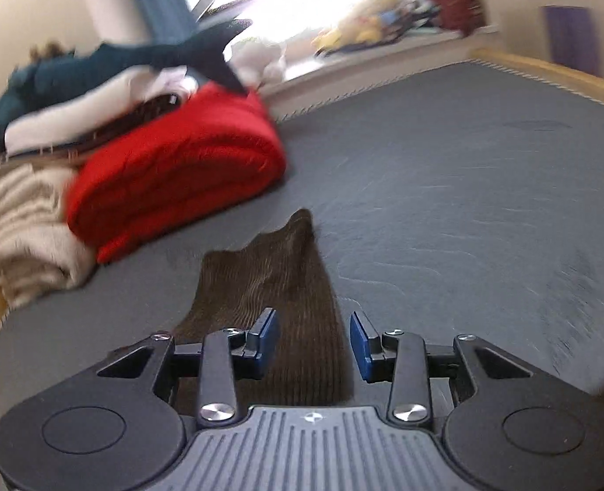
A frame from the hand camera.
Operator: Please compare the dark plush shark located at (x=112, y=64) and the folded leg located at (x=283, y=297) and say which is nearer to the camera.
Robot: The folded leg.
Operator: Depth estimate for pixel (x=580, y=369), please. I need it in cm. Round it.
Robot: 20 centimeters.
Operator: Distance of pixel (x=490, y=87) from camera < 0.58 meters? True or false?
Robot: False.
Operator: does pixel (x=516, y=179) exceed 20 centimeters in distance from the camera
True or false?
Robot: True.
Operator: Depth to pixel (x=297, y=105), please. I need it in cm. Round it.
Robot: 110 centimeters.
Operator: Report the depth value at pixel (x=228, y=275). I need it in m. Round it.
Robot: 0.48 meters.
